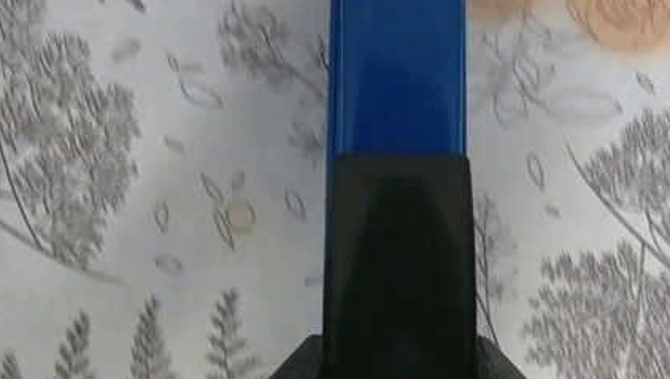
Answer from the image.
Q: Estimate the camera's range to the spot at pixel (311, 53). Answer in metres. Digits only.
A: 0.179
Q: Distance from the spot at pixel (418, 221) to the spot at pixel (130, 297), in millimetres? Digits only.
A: 84
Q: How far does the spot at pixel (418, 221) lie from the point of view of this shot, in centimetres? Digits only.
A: 12.9
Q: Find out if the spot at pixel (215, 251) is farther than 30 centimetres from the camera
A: no
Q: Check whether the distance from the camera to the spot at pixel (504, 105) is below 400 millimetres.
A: yes
